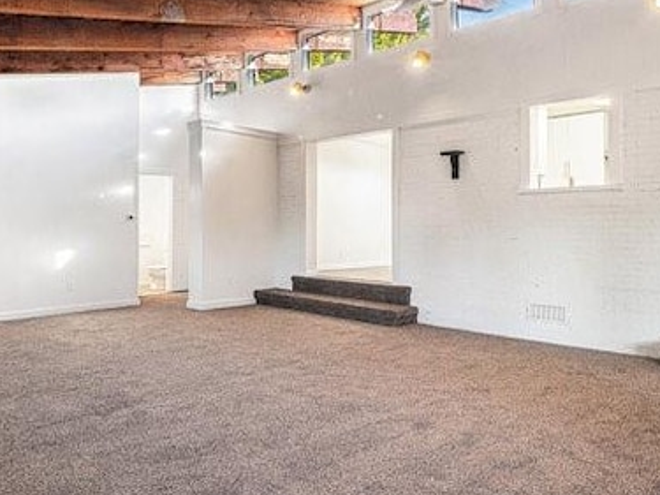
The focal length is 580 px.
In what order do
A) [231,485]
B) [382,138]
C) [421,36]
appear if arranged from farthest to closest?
[382,138]
[421,36]
[231,485]

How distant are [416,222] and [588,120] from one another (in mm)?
2674

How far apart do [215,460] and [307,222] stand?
18.5ft

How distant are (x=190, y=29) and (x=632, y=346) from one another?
5874mm

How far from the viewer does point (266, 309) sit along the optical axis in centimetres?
792

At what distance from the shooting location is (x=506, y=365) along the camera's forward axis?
4.90m

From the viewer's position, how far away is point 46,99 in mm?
7309

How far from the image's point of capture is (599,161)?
7354 millimetres

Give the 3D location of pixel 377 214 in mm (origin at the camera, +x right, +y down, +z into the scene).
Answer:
(856, -623, 10539)

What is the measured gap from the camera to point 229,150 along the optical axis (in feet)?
27.0

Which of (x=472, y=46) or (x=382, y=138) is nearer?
(x=472, y=46)

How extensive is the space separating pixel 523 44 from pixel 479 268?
7.81ft

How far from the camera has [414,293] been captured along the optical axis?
22.9ft

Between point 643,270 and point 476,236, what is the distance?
1.66 meters

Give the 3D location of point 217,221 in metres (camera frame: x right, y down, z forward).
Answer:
(-1.60, -0.38, 8.09)

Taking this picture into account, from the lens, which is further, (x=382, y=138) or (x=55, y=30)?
(x=382, y=138)

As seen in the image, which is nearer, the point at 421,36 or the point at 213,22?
the point at 213,22

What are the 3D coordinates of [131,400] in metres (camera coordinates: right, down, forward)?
(-1.34, 1.03, 3.88)

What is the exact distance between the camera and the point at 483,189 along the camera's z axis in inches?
248

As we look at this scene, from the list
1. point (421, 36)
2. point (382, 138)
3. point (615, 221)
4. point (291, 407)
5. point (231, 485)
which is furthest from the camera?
point (382, 138)

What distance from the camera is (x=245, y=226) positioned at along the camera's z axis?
8408mm

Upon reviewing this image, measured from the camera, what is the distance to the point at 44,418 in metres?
3.52

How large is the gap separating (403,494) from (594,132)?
20.4 feet
